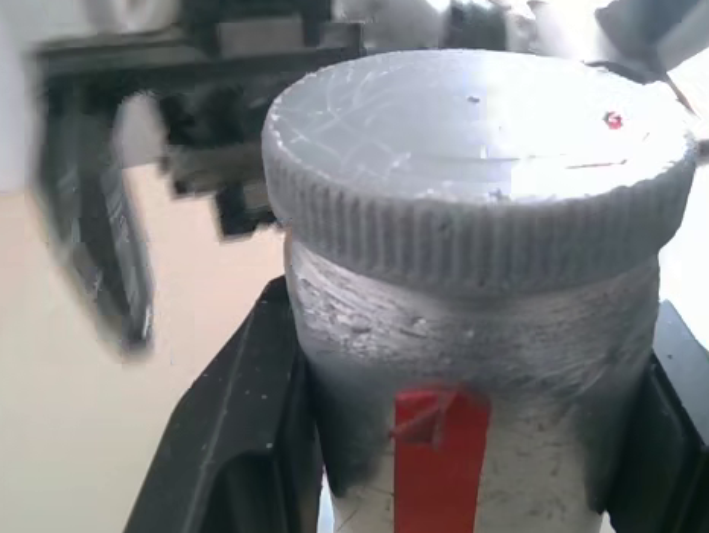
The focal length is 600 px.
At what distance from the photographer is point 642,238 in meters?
0.055

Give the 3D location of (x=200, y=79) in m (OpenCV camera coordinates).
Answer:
(-0.034, -0.042, 0.134)

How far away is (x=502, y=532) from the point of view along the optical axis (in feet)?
0.236

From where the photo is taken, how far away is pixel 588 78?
0.075 meters

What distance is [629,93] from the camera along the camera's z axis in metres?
0.071

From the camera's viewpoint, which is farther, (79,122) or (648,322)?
(79,122)

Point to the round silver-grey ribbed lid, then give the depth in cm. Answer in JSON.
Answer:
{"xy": [481, 165], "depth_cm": 5.6}

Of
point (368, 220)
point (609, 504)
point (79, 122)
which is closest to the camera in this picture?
point (368, 220)

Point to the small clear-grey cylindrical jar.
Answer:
(460,393)

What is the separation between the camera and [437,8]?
0.866ft

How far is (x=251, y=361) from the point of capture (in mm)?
71

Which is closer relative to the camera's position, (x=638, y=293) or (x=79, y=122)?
(x=638, y=293)

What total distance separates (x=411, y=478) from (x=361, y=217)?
0.031 m

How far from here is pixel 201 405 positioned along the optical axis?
0.219 ft

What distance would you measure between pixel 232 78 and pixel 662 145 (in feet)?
0.334

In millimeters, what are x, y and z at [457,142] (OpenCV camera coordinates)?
(11, -13, 60)

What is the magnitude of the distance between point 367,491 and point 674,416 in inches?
1.44

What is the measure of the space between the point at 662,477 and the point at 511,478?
17mm

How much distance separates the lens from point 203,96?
140mm
